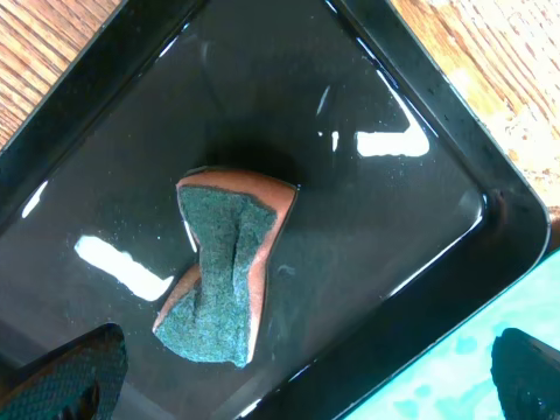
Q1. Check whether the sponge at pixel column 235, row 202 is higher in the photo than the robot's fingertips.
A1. yes

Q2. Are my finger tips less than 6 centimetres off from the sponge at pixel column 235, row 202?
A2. no

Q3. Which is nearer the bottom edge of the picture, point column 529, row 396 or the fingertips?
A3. point column 529, row 396

